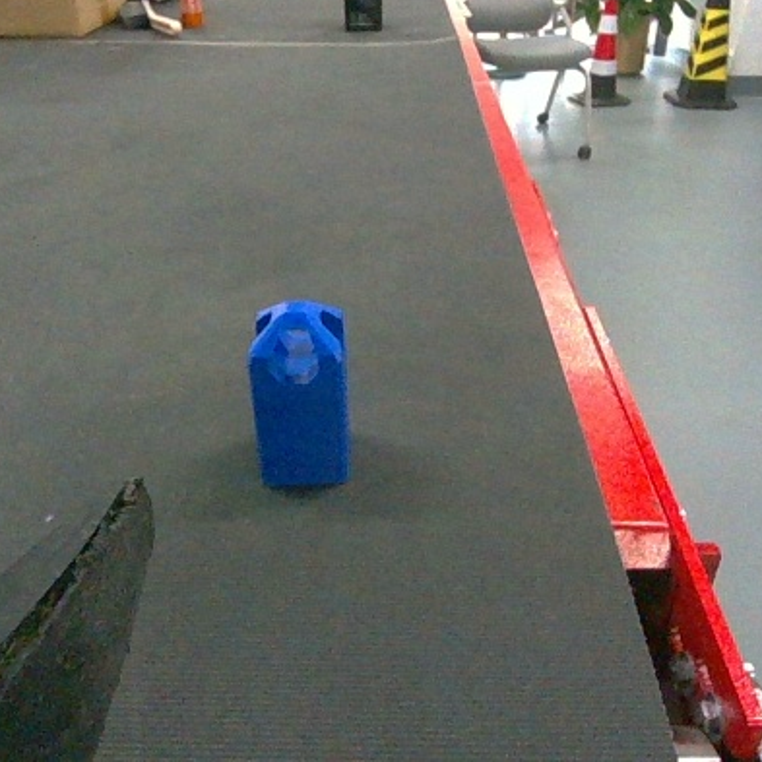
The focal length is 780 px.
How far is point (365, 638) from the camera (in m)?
0.332
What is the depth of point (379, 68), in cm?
126.5
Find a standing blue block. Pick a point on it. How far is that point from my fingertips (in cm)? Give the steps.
Where the fingertips would meet: pixel (461, 488), depth ~ 10.1 cm
Standing blue block: pixel (301, 396), depth ~ 37.9 cm
Ahead = object depth - fingertip depth = 37.9 - 10.1 = 27.8 cm
Right of the fingertips ~ -5.3 cm
Down from the fingertips ~ 1.8 cm
Straight-line distance = sqrt(ahead**2 + right**2 + down**2) = sqrt(27.8**2 + (-5.3)**2 + 1.8**2) = 28.4 cm
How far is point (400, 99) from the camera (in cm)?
109.7
